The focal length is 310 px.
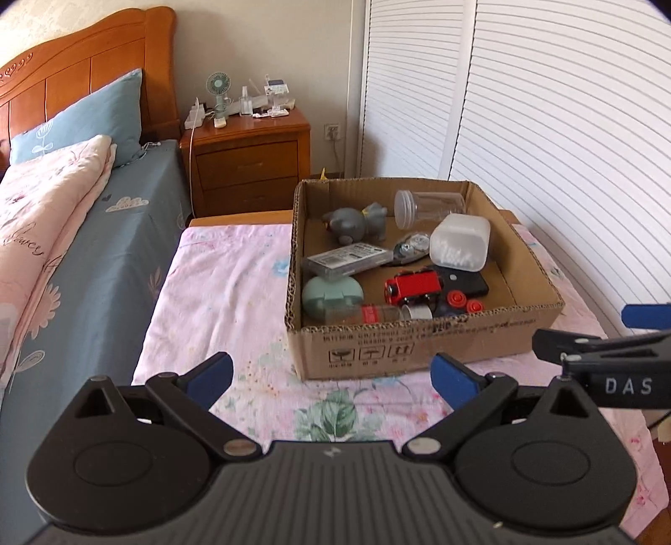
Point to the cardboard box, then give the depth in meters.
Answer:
(424,348), 0.246 meters

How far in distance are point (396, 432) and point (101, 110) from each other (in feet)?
4.056

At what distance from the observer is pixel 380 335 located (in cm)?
22.5

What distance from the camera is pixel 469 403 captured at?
0.076 meters

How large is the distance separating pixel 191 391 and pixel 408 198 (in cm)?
35.1

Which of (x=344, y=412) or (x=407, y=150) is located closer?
(x=344, y=412)

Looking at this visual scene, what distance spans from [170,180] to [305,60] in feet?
2.753

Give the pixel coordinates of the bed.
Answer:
(63, 235)

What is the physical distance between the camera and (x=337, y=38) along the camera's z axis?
1112mm

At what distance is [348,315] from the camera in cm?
25.8

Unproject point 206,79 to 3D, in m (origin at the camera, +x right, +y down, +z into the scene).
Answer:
(-0.547, -0.880, 1.067)

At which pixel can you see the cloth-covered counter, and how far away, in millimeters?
[218, 302], 336 millimeters

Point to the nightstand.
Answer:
(248,155)

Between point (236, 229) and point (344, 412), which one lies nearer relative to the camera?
point (344, 412)

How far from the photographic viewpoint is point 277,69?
45.36 inches

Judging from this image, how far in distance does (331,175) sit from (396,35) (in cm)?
85.0

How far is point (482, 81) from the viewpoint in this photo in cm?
56.2

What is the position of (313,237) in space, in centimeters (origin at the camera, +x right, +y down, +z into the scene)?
(-2.6, -5.8, 39.9)

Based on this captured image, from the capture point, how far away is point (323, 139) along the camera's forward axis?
146.1 centimetres

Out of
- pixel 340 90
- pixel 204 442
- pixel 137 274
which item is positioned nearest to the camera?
pixel 204 442

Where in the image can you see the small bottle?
(365, 315)

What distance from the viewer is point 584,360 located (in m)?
0.085

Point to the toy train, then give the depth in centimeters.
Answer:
(413, 287), 27.3 centimeters
